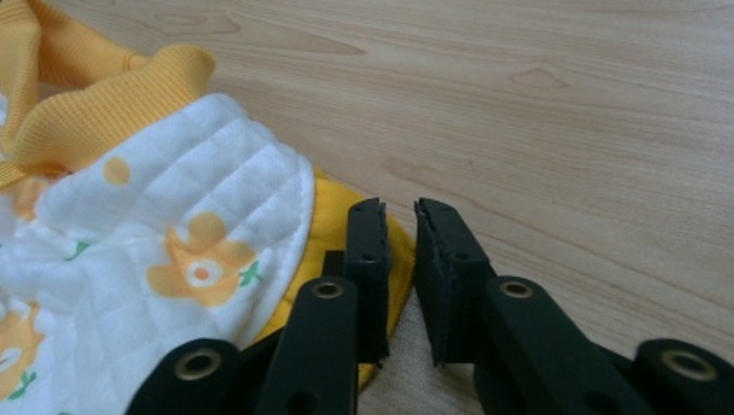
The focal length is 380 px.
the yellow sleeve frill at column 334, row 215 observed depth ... 0.099 meters.
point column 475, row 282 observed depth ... 0.073 meters.
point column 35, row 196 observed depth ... 0.101 meters.
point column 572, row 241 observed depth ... 0.106 meters.
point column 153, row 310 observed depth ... 0.084 meters.
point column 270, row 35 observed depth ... 0.179 meters.
